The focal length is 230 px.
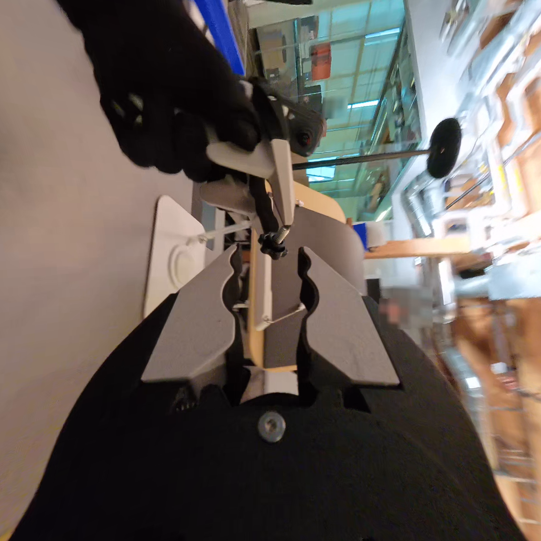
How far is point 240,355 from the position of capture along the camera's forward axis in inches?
3.06

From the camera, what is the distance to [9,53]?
0.189 m

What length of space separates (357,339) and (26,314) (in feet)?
0.870

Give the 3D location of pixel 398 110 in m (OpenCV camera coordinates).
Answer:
(2.538, -3.170, 4.499)

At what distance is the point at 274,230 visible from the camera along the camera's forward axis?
0.591 ft

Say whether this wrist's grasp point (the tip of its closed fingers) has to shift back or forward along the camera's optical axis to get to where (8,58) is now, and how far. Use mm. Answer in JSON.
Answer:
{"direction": "forward", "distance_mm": 36}

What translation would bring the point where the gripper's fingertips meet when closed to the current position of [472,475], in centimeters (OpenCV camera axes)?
(4.1, 5.6, -10.7)

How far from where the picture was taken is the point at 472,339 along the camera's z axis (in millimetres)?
3398

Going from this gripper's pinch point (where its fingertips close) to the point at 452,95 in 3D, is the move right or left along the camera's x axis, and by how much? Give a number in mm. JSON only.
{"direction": "right", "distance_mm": 2306}

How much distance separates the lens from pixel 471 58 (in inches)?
114.66

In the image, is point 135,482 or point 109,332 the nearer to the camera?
point 135,482

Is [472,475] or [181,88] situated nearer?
[472,475]

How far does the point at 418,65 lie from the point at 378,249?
263.4 cm

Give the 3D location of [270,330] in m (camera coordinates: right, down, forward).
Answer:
(-0.001, 0.090, 0.343)

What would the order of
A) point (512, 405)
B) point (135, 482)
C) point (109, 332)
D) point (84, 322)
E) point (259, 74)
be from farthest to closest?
point (259, 74) > point (512, 405) > point (109, 332) > point (84, 322) > point (135, 482)

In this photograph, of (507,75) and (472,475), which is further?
(507,75)

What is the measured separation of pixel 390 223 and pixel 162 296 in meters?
4.414

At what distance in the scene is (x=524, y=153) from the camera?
2.629m

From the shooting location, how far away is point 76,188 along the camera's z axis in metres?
0.240

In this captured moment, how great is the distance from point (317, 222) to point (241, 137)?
31.6 cm

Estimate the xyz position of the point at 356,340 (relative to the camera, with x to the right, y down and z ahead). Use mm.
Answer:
(28, 23, 74)

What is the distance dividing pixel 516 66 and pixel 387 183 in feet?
7.882

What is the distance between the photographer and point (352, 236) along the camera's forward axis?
53.0 cm

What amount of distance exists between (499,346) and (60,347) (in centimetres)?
377.1

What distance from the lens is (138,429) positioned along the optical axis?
0.171ft

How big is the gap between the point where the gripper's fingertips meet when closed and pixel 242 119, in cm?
9.1

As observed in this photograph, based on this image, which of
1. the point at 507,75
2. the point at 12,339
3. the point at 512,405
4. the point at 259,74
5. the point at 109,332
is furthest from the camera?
the point at 259,74
